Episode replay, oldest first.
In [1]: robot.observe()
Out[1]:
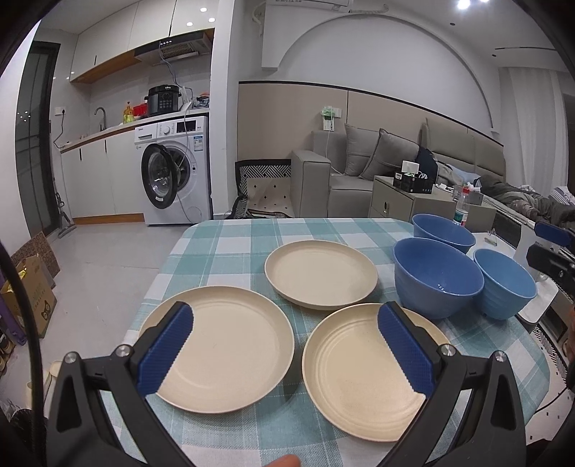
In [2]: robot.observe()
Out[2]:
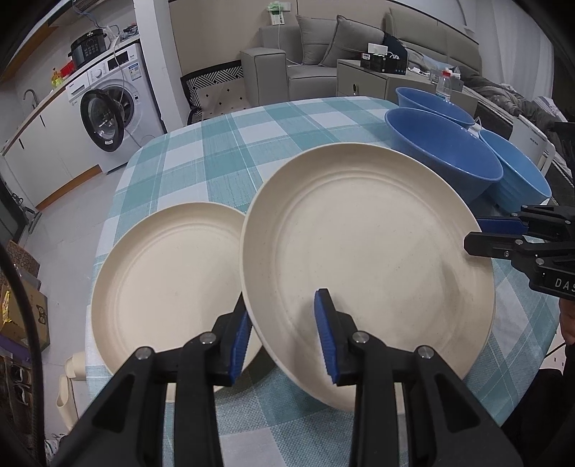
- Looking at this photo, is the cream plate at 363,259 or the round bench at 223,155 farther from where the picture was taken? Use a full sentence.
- Comparing the cream plate at 363,259 with the round bench at 223,155, the object at greater depth is the round bench.
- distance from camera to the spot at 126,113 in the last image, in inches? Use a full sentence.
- Along the camera's viewing axis, the spot at 126,113 in the last image is 38.7 inches out.
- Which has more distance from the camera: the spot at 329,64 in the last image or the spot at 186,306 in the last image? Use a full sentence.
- Between the spot at 329,64 in the last image and the spot at 186,306 in the last image, the one that lies farther from the camera is the spot at 329,64 in the last image.
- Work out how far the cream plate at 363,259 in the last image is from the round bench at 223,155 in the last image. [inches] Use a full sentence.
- The actual distance between the cream plate at 363,259 in the last image and the round bench at 223,155 in the last image is close to 11.1 inches.
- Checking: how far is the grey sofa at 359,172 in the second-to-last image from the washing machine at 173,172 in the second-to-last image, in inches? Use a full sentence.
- The grey sofa at 359,172 in the second-to-last image and the washing machine at 173,172 in the second-to-last image are 57.4 inches apart.
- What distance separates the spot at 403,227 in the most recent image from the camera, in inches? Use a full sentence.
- The depth of the spot at 403,227 in the most recent image is 6.3 inches.
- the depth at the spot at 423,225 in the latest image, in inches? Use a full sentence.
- The distance between the lens and the spot at 423,225 in the latest image is 6.4 inches.
